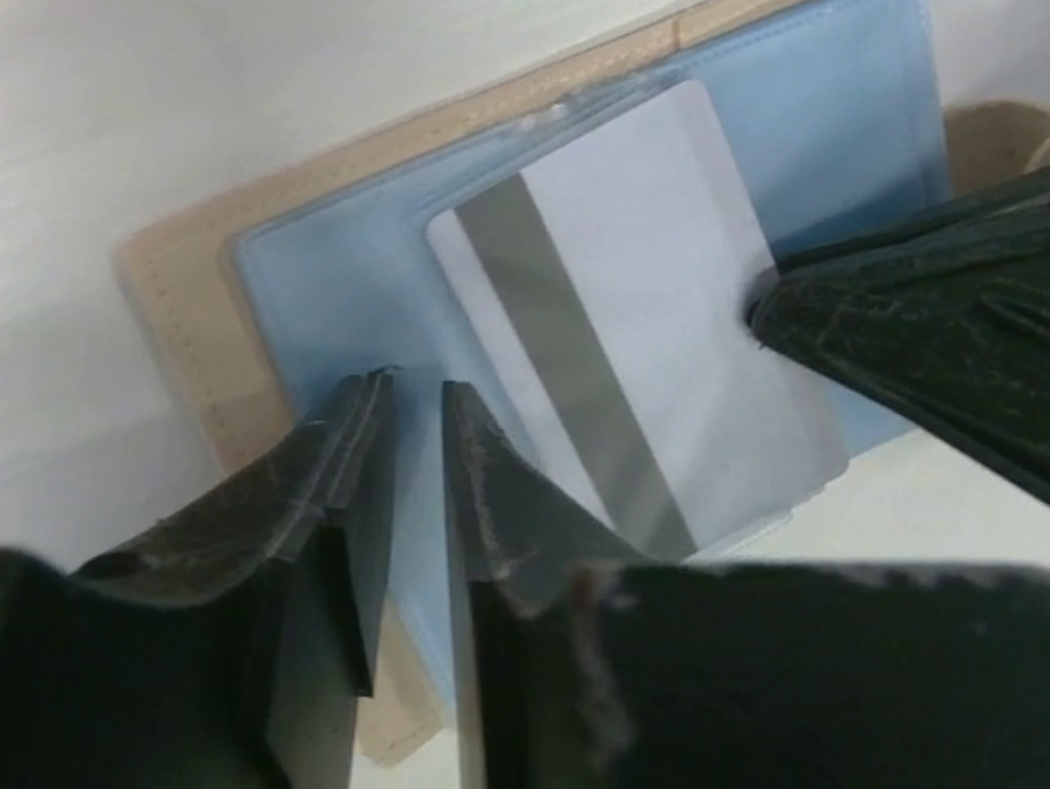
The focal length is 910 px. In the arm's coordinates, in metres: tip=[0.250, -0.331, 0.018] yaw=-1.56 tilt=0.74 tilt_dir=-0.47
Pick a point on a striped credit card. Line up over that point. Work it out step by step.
Striped credit card: pixel (603, 260)
Spot straight below the gripper: (404, 390)
Error right in the picture ≈ 0.036 m
Error up in the picture ≈ 0.020 m
Picture right, in the arm's axes = (cos(yaw), sin(yaw)) = (cos(-1.56), sin(-1.56)) = (0.011, -1.000)
Picture up, in the arm's axes = (-sin(yaw), cos(yaw)) = (1.000, 0.011)
Move = error right * picture right + error up * picture up = 0.036 * (0.011, -1.000) + 0.020 * (1.000, 0.011) = (0.020, -0.036) m
New position = tip + move = (0.250, -0.331) + (0.020, -0.036) = (0.270, -0.367) m
Length of the move = sqrt(0.020^2 + (-0.036)^2) = 0.041 m
Already lined up (within 0.02 m)? 0.041 >= 0.02, so no
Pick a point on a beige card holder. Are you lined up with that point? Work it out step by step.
Beige card holder: pixel (178, 275)
Spot straight below the gripper: (404, 390)
Error right in the picture ≈ -0.036 m
Error up in the picture ≈ 0.022 m
Picture right, in the arm's axes = (cos(yaw), sin(yaw)) = (cos(-1.56), sin(-1.56)) = (0.011, -1.000)
Picture up, in the arm's axes = (-sin(yaw), cos(yaw)) = (1.000, 0.011)
Move = error right * picture right + error up * picture up = -0.036 * (0.011, -1.000) + 0.022 * (1.000, 0.011) = (0.022, 0.036) m
New position = tip + move = (0.250, -0.331) + (0.022, 0.036) = (0.272, -0.295) m
Length of the move = sqrt(0.022^2 + 0.036^2) = 0.042 m
Lined up (within 0.02 m)? 0.042 >= 0.02, so no
